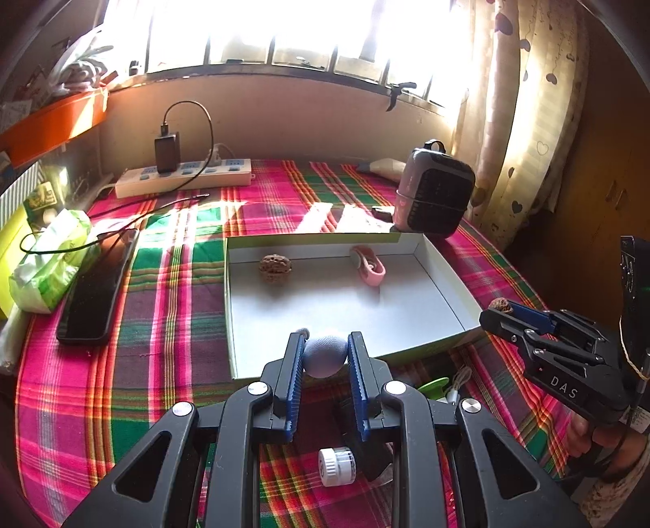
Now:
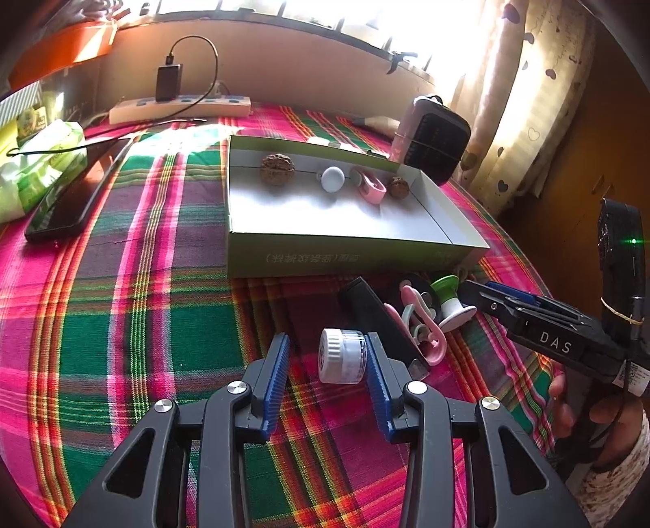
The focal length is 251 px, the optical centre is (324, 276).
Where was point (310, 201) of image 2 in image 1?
[309, 299]
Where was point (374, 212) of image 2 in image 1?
[374, 298]
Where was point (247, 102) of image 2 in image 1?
[247, 169]
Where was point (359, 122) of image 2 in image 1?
[364, 168]
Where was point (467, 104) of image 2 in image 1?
[472, 133]
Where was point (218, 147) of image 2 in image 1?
[221, 235]
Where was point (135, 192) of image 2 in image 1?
[149, 298]
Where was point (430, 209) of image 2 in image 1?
[433, 277]
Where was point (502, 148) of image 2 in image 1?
[512, 168]
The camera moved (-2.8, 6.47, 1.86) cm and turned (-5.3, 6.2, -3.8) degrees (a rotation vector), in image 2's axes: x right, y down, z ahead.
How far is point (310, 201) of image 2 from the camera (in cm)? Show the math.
Match in image 1: (309, 299)
Lens distortion: small
With the camera's turn undone = (309, 299) rotated by (5.3, -6.2, 3.8) degrees = (281, 274)
Parallax in y = 274 - 201 = 73 px
Pixels from centre = 274 - 276 = -2 px
Depth = (focal length × move down - pixels from centre × move ahead) / parallax = (251 × 6.47 - (-2) × 1.86) / 73 = (1623.97 - (-3.72)) / 73 = 1627.69 / 73 = 22.3 cm
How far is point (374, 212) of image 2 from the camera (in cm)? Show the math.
Match in image 1: (374, 298)
Lens distortion: small
With the camera's turn undone = (374, 298) rotated by (5.3, -6.2, 3.8) degrees = (345, 277)
Parallax in y = 277 - 212 = 65 px
Pixels from centre = 277 - 276 = 1 px
Depth = (focal length × move down - pixels from centre × move ahead) / parallax = (251 × 6.47 - 1 × 1.86) / 65 = (1623.97 - 1.86) / 65 = 1622.11 / 65 = 25.0 cm
